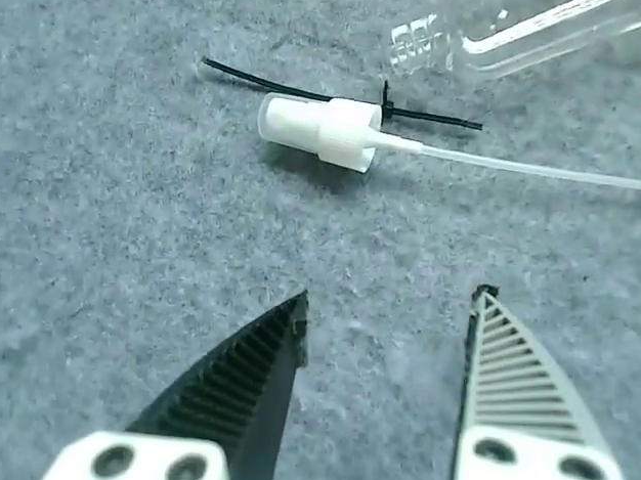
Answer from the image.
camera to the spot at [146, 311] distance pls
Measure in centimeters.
16.9 cm

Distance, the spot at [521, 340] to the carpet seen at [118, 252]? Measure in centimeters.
14.2 cm

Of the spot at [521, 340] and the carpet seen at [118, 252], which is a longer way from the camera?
the carpet seen at [118, 252]

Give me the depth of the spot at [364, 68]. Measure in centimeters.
17.6 cm

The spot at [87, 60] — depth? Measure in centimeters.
19.3 cm

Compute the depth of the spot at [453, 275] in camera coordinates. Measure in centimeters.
15.7 cm

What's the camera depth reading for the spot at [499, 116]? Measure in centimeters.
16.5 cm

